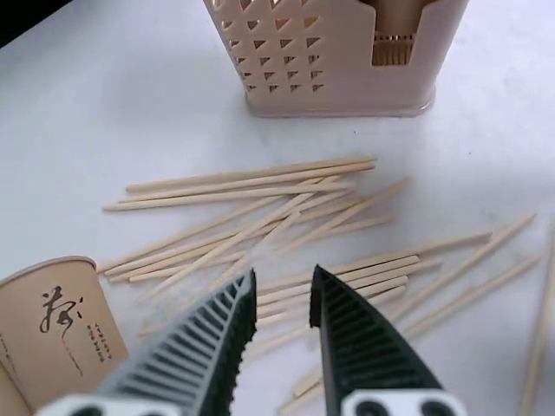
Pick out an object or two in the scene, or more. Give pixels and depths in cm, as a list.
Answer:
- basket (330, 61): 24.8 cm
- cup (52, 328): 22.3 cm
- chopsticks (260, 217): 29.0 cm

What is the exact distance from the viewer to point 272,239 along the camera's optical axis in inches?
11.15

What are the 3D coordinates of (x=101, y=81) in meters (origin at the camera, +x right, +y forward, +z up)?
(-0.160, 0.358, 0.116)

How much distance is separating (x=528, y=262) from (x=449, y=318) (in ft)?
0.202

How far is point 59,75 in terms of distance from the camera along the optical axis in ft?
1.209

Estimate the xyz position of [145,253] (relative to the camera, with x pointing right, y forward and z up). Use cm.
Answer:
(-10.0, 29.5, -3.4)

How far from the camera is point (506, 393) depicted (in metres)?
0.232

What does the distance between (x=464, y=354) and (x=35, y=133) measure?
15.10 inches

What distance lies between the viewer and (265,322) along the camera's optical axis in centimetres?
26.6

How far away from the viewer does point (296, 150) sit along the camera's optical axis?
30.5cm

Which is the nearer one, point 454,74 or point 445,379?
point 445,379

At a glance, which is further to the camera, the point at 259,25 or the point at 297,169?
the point at 297,169

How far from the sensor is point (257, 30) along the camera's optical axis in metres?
0.226

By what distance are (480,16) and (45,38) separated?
1.311 ft

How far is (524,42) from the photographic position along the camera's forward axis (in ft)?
0.991

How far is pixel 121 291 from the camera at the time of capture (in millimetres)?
291

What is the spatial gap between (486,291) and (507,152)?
10.1 centimetres

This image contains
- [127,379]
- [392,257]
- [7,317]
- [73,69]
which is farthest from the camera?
[73,69]
